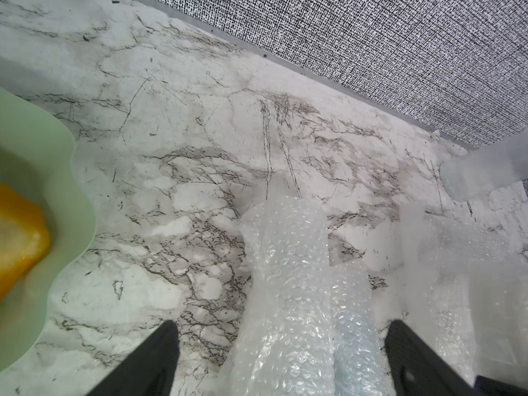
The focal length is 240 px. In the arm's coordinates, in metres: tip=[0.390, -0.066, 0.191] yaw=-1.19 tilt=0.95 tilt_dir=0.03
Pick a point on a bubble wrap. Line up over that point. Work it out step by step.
Bubble wrap: at (359, 375)
Spot straight below the gripper: (200, 314)
Gap right in the picture ≈ 0.147 m
Gap up in the picture ≈ -0.050 m
Picture right, in the arm's axes = (cos(yaw), sin(yaw)) = (cos(-1.19), sin(-1.19)) = (0.372, -0.928)
Picture up, in the arm's axes = (-sin(yaw), cos(yaw)) = (0.928, 0.372)
Move = gap right × picture right + gap up × picture up = 0.147 × (0.372, -0.928) + (-0.050) × (0.928, 0.372) = (0.008, -0.155) m
Goal = tip + move = (0.390, -0.066) + (0.008, -0.155) = (0.398, -0.221) m
Distance to move = √(0.008² + (-0.155)²) = 0.155 m
Lined up before moving (within 0.02 m)? 0.155 ≥ 0.02, so no
